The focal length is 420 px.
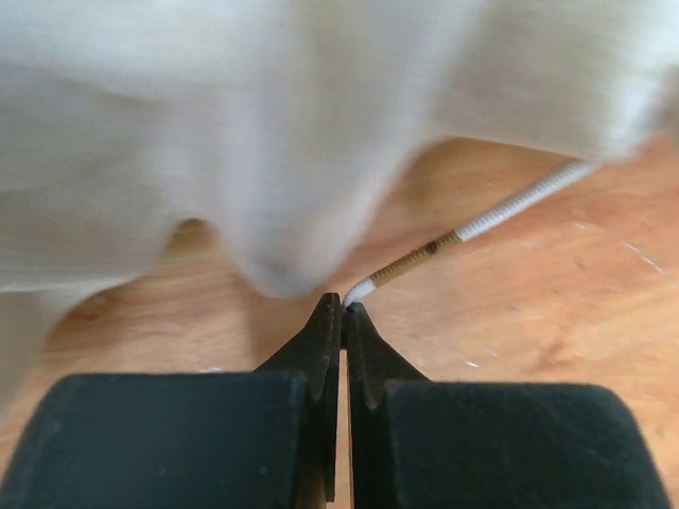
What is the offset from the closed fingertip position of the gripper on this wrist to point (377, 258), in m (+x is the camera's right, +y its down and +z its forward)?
(0.014, -0.019, 0.027)

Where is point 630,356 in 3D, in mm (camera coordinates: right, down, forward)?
(133, 46, 191)

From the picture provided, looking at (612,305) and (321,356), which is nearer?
(321,356)

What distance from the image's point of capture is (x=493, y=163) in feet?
0.61

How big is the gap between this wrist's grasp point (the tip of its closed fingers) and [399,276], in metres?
0.04

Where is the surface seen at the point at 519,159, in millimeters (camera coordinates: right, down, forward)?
(80, -45, 189)

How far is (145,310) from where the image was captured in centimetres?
16.0

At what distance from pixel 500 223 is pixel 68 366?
18.5cm

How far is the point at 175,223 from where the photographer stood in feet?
0.54

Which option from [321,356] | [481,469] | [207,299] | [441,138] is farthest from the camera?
[441,138]

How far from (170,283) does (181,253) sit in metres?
0.01

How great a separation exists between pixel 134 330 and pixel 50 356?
3.1 centimetres

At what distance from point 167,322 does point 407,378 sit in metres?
0.11

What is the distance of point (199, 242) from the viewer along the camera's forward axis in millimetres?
165

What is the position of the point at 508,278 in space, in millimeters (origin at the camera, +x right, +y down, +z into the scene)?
(73, 9, 184)

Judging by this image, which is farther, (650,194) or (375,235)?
(650,194)

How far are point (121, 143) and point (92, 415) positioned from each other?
14.7 centimetres

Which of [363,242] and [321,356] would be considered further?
[363,242]

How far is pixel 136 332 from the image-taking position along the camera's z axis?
0.16 m

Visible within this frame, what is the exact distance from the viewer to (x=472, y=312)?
0.18 metres

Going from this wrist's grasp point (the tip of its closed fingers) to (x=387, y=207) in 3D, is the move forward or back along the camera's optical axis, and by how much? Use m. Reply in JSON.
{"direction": "forward", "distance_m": 0.029}

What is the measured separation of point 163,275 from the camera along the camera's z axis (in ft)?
0.53

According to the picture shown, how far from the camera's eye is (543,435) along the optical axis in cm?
3.2

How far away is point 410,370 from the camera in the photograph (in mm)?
86

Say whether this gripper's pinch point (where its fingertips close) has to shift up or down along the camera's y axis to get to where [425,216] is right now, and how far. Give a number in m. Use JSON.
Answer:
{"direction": "up", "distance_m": 0.037}

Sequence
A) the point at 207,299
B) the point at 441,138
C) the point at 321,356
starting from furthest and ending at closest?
the point at 441,138, the point at 207,299, the point at 321,356

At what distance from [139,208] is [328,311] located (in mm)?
86
